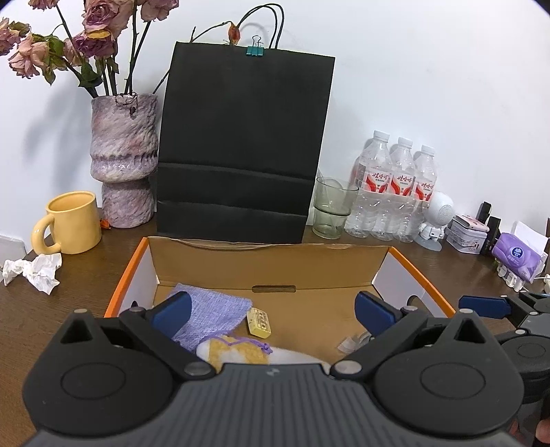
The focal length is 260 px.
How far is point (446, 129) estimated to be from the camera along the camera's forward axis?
48.1 centimetres

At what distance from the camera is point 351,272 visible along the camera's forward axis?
351 millimetres

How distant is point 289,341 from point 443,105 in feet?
1.962

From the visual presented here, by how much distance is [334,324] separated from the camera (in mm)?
293

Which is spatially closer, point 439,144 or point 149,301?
point 149,301

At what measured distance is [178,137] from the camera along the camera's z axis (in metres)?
0.358

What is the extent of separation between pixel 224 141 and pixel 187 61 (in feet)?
0.477

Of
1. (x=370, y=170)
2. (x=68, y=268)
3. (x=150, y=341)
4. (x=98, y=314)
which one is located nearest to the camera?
(x=150, y=341)

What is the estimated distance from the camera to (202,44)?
307mm

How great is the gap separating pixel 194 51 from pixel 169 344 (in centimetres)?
40.0

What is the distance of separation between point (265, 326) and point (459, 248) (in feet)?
1.901

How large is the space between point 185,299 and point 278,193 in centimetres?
30.0

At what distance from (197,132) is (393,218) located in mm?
431

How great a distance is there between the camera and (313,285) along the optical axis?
0.348m

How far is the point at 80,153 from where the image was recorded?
0.448 m

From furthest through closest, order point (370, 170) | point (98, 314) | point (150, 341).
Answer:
1. point (370, 170)
2. point (98, 314)
3. point (150, 341)

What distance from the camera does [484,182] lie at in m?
0.546

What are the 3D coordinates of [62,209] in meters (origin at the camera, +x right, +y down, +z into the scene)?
(-0.370, -0.036, 0.335)

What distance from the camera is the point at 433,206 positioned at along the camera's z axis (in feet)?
1.666

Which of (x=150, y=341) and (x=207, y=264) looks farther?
(x=207, y=264)

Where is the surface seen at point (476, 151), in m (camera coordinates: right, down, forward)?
(0.542, -0.211, 0.505)

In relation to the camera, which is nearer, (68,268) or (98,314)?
(98,314)

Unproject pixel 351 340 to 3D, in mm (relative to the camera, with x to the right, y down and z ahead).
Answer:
(88, 125, 263)
